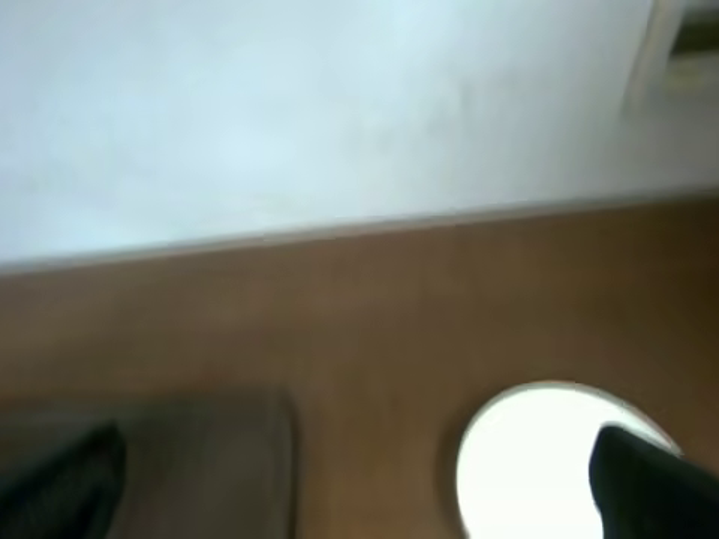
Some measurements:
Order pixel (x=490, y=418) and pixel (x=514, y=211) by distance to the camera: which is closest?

Pixel (x=490, y=418)

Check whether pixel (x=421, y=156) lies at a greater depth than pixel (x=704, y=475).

Yes

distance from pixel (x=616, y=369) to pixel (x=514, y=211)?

0.252 metres

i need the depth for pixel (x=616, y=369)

0.482 metres

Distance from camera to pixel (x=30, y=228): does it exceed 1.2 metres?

No

